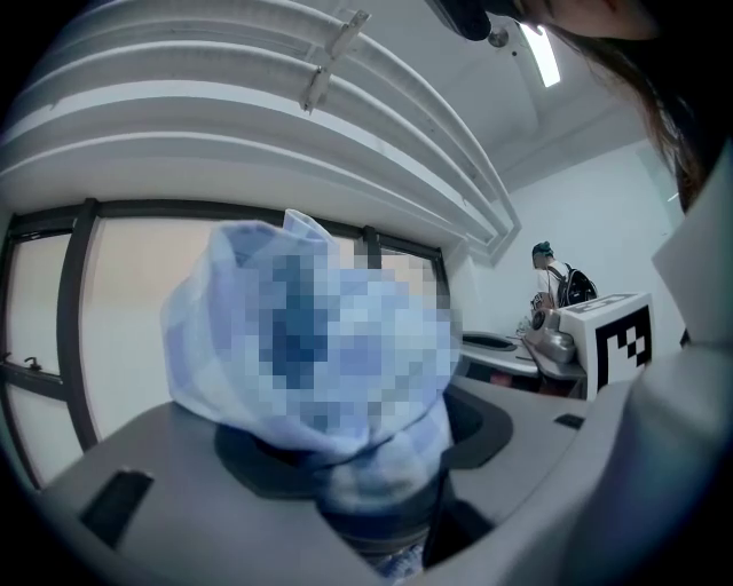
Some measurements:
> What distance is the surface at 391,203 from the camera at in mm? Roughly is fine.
934 mm
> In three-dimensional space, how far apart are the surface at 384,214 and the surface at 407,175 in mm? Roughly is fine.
308 mm
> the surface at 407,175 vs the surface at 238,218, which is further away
the surface at 407,175
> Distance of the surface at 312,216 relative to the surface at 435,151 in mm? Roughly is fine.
799 mm
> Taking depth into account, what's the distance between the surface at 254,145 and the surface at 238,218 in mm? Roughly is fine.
349 mm
